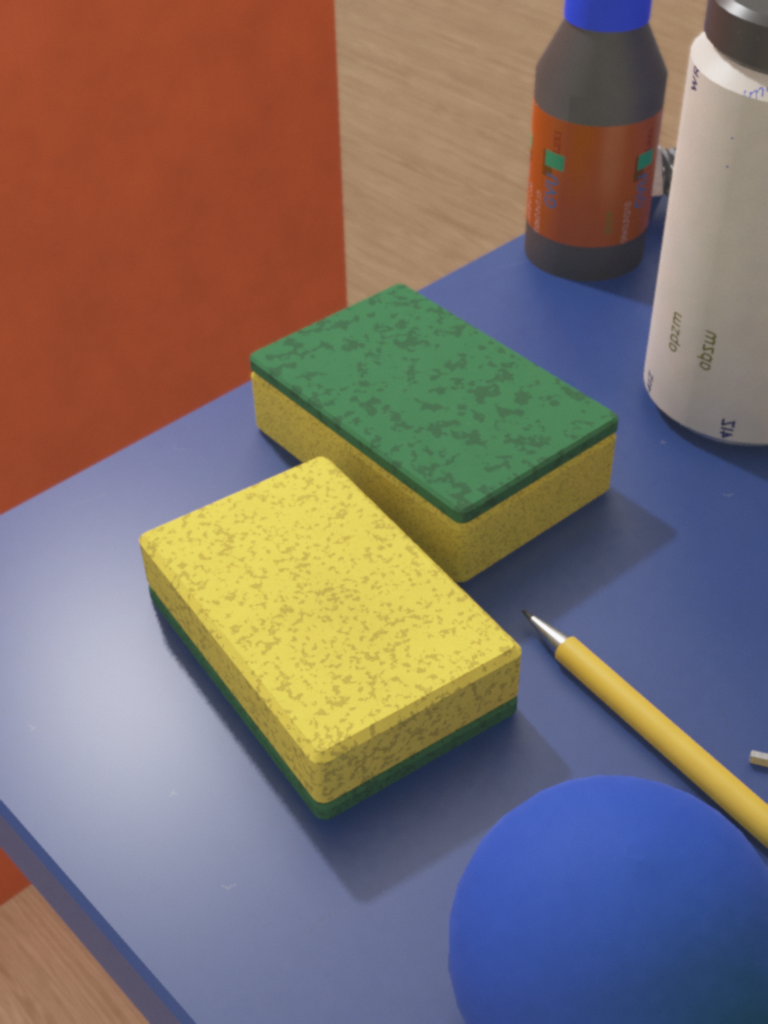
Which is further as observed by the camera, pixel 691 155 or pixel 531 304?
pixel 531 304

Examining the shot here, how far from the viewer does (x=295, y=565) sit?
34.6 centimetres

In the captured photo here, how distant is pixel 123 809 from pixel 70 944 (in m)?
0.818

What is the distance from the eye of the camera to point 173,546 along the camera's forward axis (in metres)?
0.352

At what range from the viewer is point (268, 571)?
345 mm

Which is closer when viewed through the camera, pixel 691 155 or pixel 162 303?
pixel 691 155

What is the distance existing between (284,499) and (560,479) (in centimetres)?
8.2

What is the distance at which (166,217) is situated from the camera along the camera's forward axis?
0.853m

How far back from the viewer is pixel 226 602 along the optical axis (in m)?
0.336

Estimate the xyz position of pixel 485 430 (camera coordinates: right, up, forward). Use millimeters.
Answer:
(30, 24, 380)

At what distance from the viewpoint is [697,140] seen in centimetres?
36.5

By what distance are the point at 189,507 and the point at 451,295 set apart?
5.81 inches

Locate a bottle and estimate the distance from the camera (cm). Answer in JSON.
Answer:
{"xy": [594, 141], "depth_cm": 45.7}

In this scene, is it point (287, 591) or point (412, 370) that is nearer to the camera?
point (287, 591)

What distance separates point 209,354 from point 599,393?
545mm

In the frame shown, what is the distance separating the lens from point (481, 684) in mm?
320

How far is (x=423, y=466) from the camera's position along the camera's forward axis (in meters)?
0.369

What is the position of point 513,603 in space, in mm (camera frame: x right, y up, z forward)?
(37, -26, 369)
